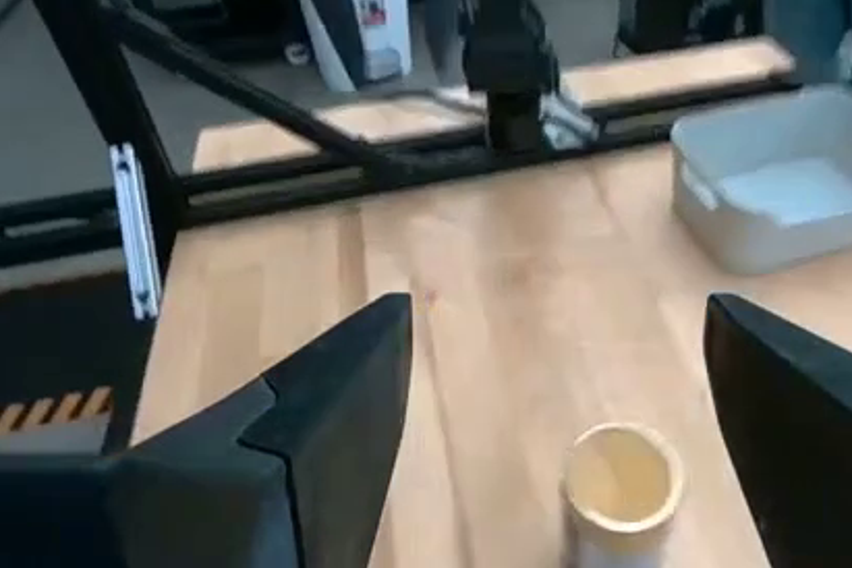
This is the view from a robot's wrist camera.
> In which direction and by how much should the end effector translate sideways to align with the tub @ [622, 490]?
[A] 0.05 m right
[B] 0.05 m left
A
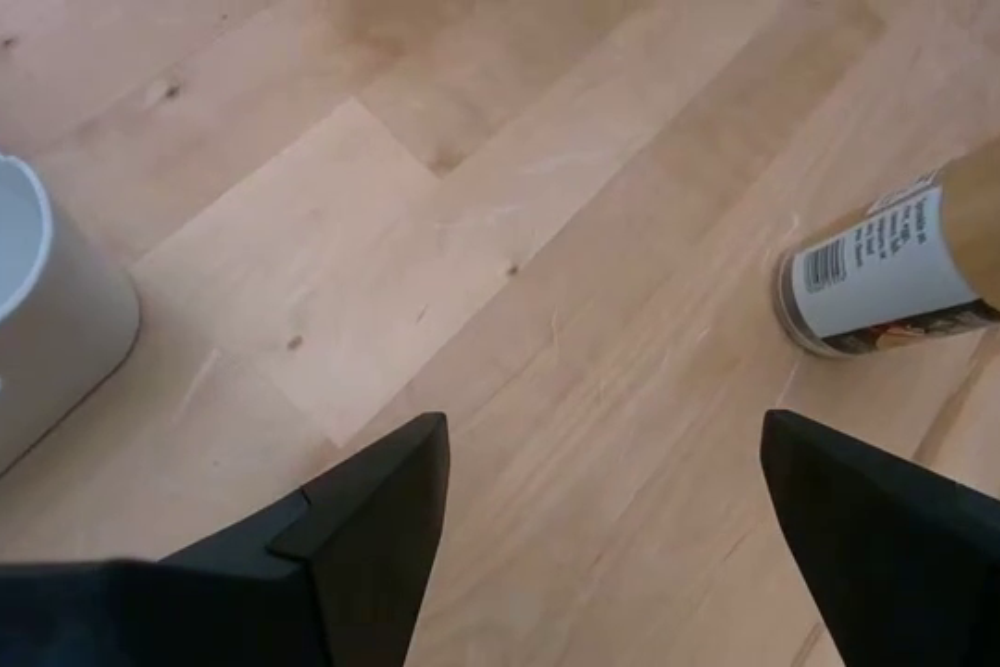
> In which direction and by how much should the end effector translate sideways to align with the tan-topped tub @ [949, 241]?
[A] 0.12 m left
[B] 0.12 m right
B
